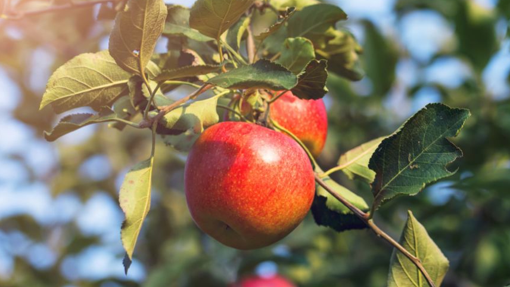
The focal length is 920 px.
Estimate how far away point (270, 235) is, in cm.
54.8
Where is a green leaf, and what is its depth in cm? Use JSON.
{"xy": [411, 275], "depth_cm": 57.3}
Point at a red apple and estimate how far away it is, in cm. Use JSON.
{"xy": [248, 184], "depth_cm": 53.6}
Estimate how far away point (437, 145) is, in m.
0.533
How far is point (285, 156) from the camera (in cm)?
54.4
